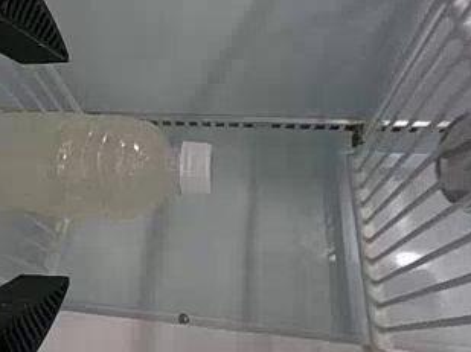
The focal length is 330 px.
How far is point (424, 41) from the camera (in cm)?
20.5
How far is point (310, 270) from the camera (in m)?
0.304
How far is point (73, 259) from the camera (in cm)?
32.9
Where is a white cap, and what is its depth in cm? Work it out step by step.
Location: (194, 159)
Endpoints: (195, 142), (195, 192)
Size in the image = 192 − 142 = 50 px
Real size ≈ 2.8 cm
Distance from the camera = focal length × real size ÷ size in the image = 330 × 2.8 ÷ 50 = 18.5 cm
